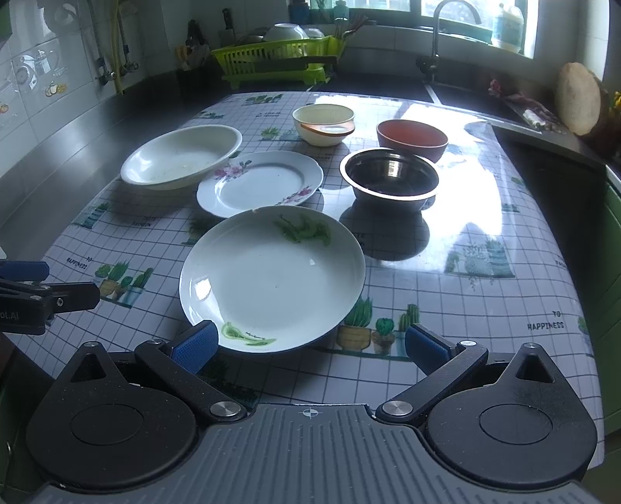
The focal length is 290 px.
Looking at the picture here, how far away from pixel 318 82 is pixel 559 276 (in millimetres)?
979

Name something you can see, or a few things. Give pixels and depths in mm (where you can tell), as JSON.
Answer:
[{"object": "wide white dish", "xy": [181, 155], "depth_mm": 511}, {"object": "reddish-brown bowl", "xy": [411, 138], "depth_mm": 451}, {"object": "floral plate", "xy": [260, 182], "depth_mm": 409}, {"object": "green-leaf plate", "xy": [272, 275], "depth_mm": 293}, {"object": "cream bowl", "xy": [324, 124]}, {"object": "steel bowl", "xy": [390, 176], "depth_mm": 382}]

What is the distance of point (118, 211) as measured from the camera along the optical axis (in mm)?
399

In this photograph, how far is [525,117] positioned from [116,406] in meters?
1.184

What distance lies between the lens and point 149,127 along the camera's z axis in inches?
29.80

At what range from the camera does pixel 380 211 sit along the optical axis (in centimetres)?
34.5

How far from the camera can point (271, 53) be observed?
84.5cm

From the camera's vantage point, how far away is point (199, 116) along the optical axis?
0.656 meters

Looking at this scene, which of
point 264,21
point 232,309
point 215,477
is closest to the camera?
point 215,477

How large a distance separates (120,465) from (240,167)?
0.447 m

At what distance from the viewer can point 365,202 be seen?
346 mm

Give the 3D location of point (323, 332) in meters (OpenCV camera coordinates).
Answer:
(0.008, 0.058, 0.219)

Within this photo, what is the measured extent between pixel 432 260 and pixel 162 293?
30.0 cm

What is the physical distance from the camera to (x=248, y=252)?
0.312m

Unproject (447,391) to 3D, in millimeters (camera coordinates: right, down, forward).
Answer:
(35, 35, 64)

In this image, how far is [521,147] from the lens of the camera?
0.664 metres

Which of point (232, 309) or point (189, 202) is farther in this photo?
point (189, 202)

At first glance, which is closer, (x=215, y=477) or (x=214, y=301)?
(x=215, y=477)
